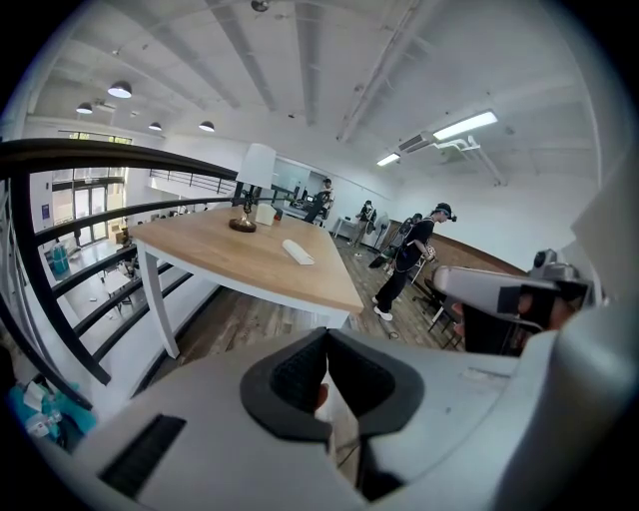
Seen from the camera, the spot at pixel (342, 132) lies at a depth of 151 inches.
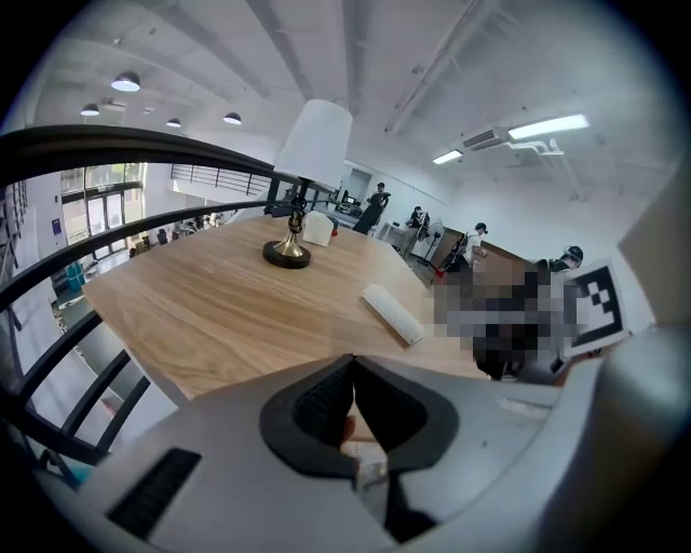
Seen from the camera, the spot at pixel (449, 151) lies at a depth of 106 inches.
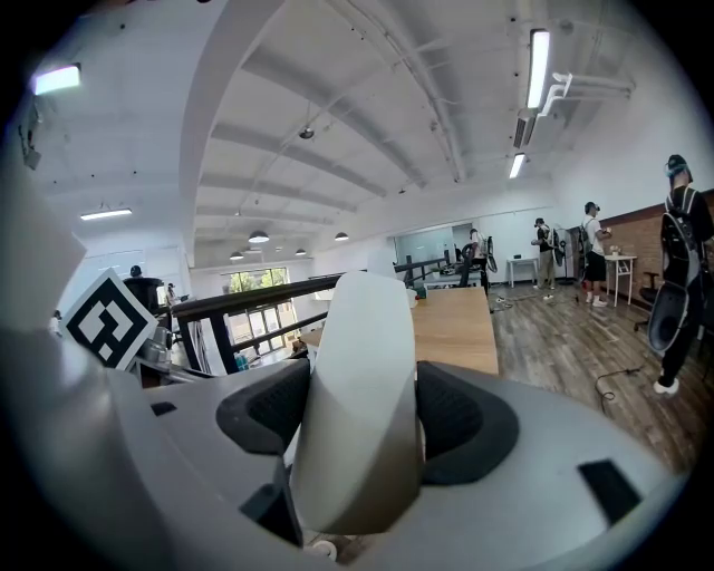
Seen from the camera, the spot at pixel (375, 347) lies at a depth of 4 inches.
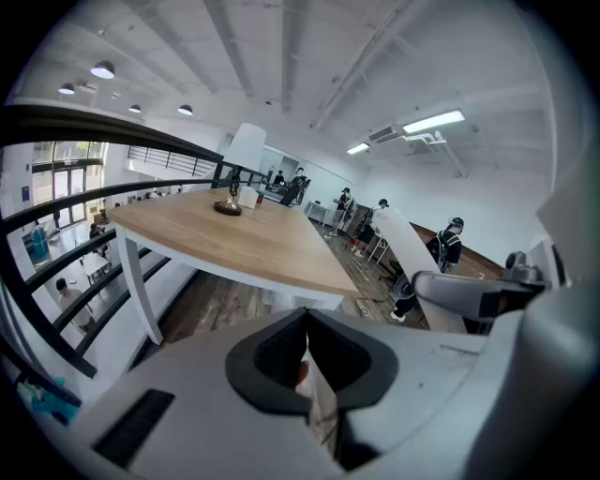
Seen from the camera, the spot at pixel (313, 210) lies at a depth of 209 inches.
